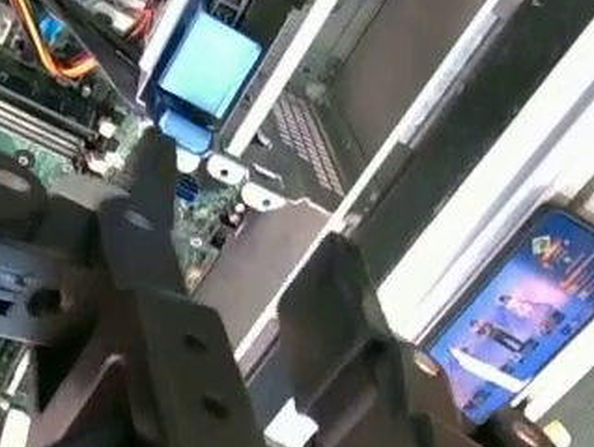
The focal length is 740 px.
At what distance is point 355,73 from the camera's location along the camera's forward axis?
368mm

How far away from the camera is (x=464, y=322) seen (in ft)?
1.57

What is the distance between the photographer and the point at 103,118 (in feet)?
1.18

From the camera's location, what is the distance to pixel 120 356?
0.284ft

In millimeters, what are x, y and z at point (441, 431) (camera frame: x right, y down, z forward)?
(19, 27, 99)

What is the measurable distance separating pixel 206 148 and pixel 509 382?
13.22 inches

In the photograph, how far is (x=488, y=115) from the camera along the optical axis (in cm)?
23.3

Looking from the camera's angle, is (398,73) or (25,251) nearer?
(25,251)

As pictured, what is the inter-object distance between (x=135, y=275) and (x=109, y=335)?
0.01m

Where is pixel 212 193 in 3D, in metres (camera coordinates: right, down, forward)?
(-0.047, -0.016, 0.405)

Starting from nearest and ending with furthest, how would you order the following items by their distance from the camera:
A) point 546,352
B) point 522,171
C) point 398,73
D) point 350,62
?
1. point 398,73
2. point 350,62
3. point 522,171
4. point 546,352

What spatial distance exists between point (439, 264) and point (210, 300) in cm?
15.1

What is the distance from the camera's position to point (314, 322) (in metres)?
0.14

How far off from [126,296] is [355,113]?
0.862ft

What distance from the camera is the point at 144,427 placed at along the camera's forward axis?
76mm

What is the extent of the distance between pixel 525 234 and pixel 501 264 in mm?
22

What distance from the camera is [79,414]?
0.09 metres

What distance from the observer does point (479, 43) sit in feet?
0.75

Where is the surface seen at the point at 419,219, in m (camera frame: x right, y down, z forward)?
(0.038, -0.001, 0.246)

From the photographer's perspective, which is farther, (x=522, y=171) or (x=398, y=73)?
(x=522, y=171)

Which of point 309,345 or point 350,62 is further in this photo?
point 350,62

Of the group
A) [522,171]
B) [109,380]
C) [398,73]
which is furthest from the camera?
[522,171]
